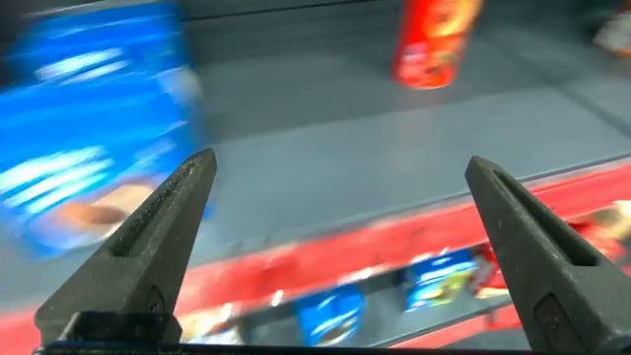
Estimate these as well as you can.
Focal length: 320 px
> How far does the standing can seen at (433, 39) lie from the point of view of this shot in centimeters? Round it.
34 cm
> Give me the range from the camera to the blue box seen at (89, 148). [centimeters] Round it.
18 cm
> Let me check the distance from the blue box seen at (89, 148) to the standing can seen at (433, 39). [centimeters] Round it.
32 cm
